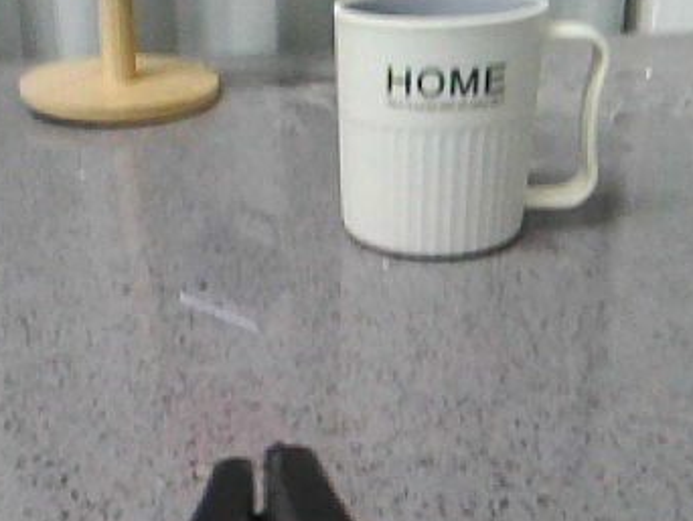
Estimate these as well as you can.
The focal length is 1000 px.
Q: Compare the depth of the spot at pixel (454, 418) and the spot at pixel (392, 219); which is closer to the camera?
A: the spot at pixel (454, 418)
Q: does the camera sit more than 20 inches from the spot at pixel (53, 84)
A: yes
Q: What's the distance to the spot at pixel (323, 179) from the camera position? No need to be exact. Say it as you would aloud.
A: twenty inches
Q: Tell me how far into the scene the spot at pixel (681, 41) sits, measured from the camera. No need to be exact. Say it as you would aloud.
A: thirty inches
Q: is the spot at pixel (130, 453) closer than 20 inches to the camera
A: yes
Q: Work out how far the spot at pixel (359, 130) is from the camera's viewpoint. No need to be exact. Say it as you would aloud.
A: sixteen inches
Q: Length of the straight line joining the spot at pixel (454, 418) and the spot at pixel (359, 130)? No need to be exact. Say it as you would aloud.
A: six inches
